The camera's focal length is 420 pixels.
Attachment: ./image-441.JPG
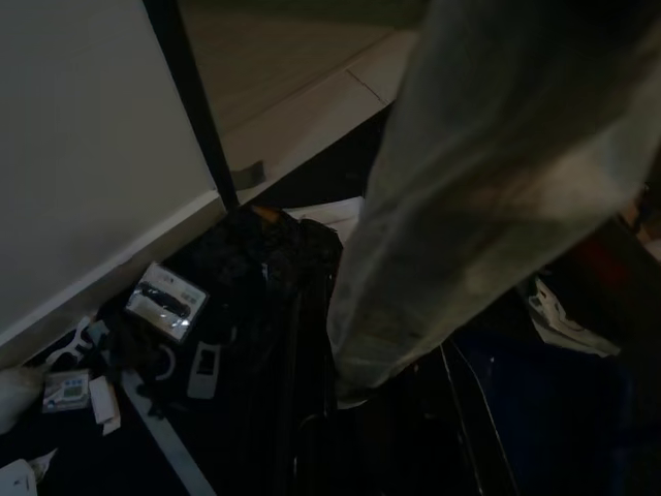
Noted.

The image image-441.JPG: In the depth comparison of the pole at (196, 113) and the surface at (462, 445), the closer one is the surface at (462, 445).
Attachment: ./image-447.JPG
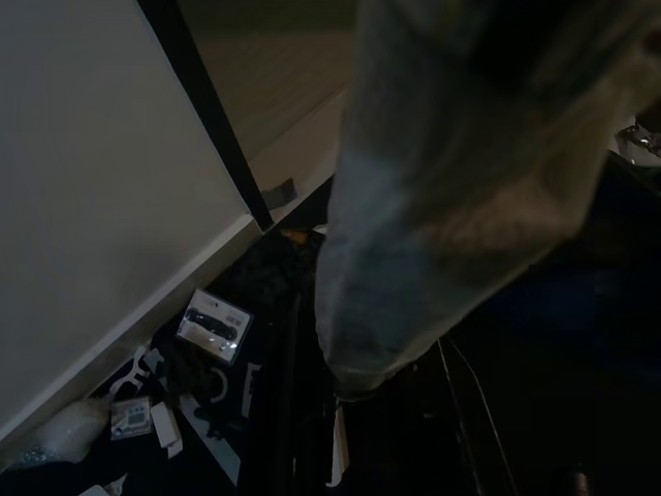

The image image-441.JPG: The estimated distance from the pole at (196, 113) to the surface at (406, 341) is 617 millimetres.
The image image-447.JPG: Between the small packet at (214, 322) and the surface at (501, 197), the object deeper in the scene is the small packet at (214, 322).
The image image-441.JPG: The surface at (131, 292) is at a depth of 729 millimetres.
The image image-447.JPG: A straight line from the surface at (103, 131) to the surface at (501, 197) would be 519 millimetres long.
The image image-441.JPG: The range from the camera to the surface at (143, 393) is 662 millimetres.
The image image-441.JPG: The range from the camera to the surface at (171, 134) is 600 millimetres.
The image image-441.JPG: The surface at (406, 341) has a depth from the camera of 60 millimetres.
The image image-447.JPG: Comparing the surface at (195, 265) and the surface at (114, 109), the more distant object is the surface at (195, 265).
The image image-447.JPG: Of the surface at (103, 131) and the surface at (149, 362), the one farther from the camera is the surface at (149, 362).
